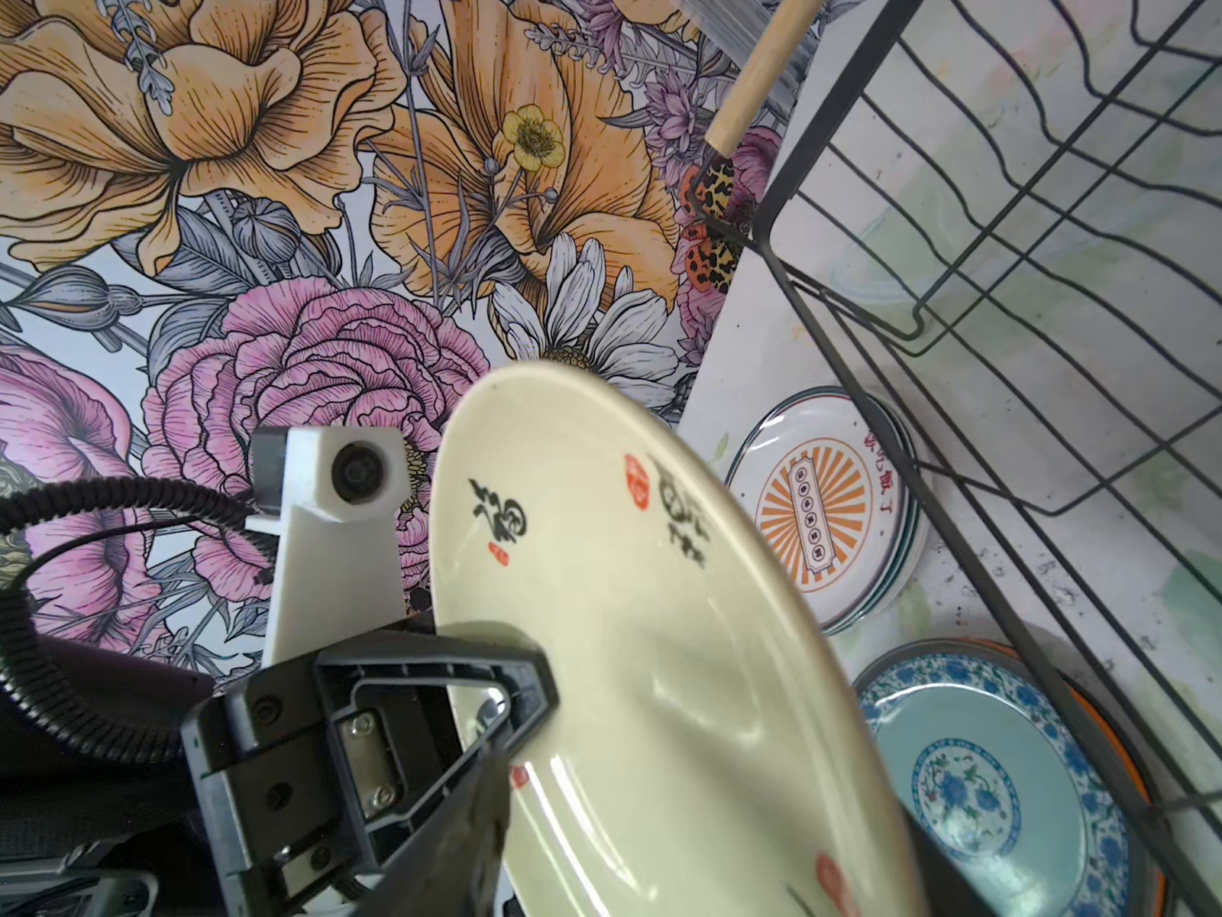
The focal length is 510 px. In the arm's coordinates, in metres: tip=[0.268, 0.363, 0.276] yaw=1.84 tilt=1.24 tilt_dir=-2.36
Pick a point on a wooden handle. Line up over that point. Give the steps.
Wooden handle: at (776, 40)
Where the gripper would land: (1144, 778)
Offset right in the picture ~ 0.017 m (measured parallel to the ground, though from here the point appears left of the landing spot)
Offset up in the picture ~ 0.318 m
Picture right, in the arm's axes = (cos(yaw), sin(yaw)) = (cos(1.84), sin(1.84)) = (-0.266, 0.964)
Picture up, in the arm's axes = (-sin(yaw), cos(yaw)) = (-0.964, -0.266)
Move = offset right * picture right + offset up * picture up = 0.017 * (-0.266, 0.964) + 0.318 * (-0.964, -0.266) = (-0.311, -0.068) m
Target = tip + move = (0.268, 0.363) + (-0.311, -0.068) = (-0.043, 0.295) m
Length of the move = sqrt((-0.311)**2 + (-0.068)**2) = 0.318 m
Lined up to begin with (within 0.02 m)? 0.318 >= 0.02, so no
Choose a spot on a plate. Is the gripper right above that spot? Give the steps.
Plate: at (812, 479)
Where the gripper would land: (1144, 778)
Offset right in the picture ~ -0.129 m
Offset up in the picture ~ 0.192 m
Picture right, in the arm's axes = (cos(yaw), sin(yaw)) = (cos(1.84), sin(1.84)) = (-0.266, 0.964)
Picture up, in the arm's axes = (-sin(yaw), cos(yaw)) = (-0.964, -0.266)
Move = offset right * picture right + offset up * picture up = -0.129 * (-0.266, 0.964) + 0.192 * (-0.964, -0.266) = (-0.151, -0.175) m
Target = tip + move = (0.268, 0.363) + (-0.151, -0.175) = (0.117, 0.188) m
Length of the move = sqrt((-0.151)**2 + (-0.175)**2) = 0.231 m
Lined up (within 0.02 m)? 0.231 >= 0.02, so no
